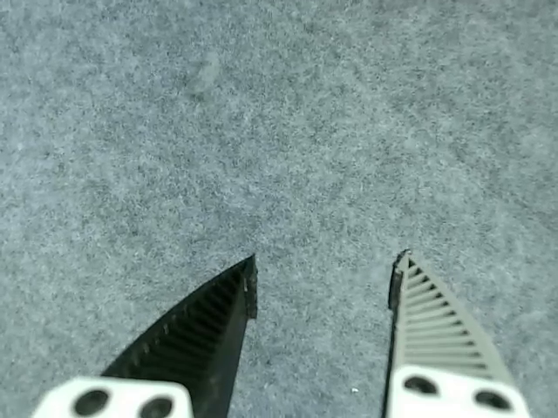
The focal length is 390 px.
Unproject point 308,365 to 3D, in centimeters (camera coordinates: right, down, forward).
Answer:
(1.5, 7.8, 19.6)

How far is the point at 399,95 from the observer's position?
0.185m

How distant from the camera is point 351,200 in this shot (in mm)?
189

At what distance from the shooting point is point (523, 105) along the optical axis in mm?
181

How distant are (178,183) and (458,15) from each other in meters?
0.154

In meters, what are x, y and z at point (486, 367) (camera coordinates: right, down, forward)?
(0.042, 0.032, 0.080)

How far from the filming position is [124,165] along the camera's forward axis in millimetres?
198

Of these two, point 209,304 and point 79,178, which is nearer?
point 209,304

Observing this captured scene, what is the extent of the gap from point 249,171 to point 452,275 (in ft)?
0.358

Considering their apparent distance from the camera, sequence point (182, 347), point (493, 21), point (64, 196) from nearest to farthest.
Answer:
1. point (182, 347)
2. point (493, 21)
3. point (64, 196)

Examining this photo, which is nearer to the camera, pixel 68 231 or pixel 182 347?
pixel 182 347

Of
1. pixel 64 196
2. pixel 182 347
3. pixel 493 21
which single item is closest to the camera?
pixel 182 347

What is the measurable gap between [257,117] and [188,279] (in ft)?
0.287

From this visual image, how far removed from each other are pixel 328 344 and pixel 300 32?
15.1 centimetres

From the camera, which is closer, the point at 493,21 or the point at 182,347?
the point at 182,347

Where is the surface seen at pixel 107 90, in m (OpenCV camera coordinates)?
(-0.085, -0.059, 0.196)

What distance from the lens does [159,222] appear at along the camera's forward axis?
7.79 inches

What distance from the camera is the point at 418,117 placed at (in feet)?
0.608

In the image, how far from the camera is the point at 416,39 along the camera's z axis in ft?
0.602

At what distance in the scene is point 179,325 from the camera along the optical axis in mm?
96

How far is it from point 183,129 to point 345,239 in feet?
0.316

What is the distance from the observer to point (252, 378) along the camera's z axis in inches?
7.81

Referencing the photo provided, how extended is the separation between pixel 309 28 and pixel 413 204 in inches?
3.82
